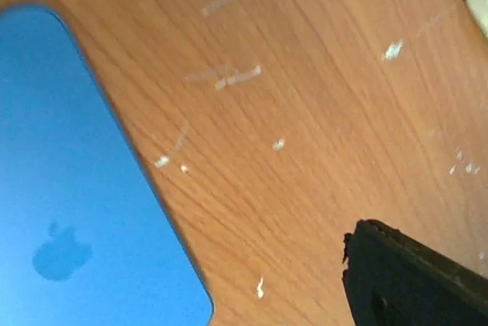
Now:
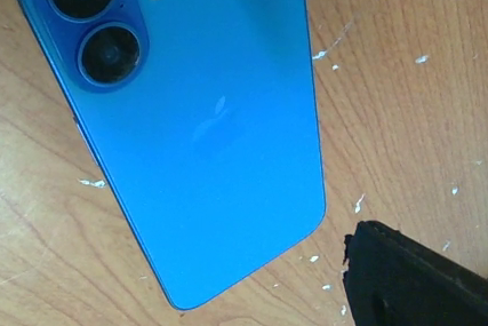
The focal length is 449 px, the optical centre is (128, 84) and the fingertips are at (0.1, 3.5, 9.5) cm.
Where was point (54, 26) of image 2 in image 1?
out of view
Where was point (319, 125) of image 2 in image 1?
[181, 225]
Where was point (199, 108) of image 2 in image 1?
[32, 235]
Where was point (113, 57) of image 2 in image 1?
out of view
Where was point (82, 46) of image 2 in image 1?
out of view
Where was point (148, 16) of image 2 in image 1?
out of view
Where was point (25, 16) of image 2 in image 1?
out of view
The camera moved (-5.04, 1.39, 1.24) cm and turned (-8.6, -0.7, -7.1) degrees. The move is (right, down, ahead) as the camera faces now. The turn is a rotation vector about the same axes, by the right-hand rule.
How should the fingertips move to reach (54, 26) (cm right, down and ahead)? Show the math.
Same point in image 1: out of view, so can't triangulate
Estimated depth ≈ 9.6 cm
Right of the camera = (x - centre x) * depth / focal length = (54 - 128) * 9.6 / 449 = -1.6 cm
Down from the camera = (y - centre y) * depth / focal length = (26 - 84) * 9.6 / 449 = -1.2 cm
Offset = (right, down, depth) - fingertips = (-1.6, -1.2, 9.6) - (0.1, 3.5, 9.5) = (-1.7, -4.7, 0.1) cm
Is that point where the fingertips would close? no
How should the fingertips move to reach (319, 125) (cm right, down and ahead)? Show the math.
Same point in image 1: (181, 225)
Lens distortion: small
Without the rotation = (181, 225) rotated by (8.6, 0.7, 7.1) degrees = (171, 160)
Parallax in x = 171 - 319 = -148 px
Pixels from centre = 171 - 128 = 43 px
Depth = (focal length * move right - pixels from centre * move ahead) / parallax = (449 * (-5.04) - 43 * 1.24) / (-148) = (-2262.96 - 53.32) / (-148) = -2316.28 / (-148) = 15.7 cm
Right of the camera = (x - centre x) * depth / focal length = (319 - 128) * 15.7 / 449 = 6.7 cm
Down from the camera = (y - centre y) * depth / focal length = (125 - 84) * 15.7 / 449 = 1.4 cm
Offset = (right, down, depth) - fingertips = (6.7, 1.4, 15.7) - (0.1, 3.5, 9.5) = (6.6, -2.1, 6.2) cm
Is that point where the fingertips would close? no
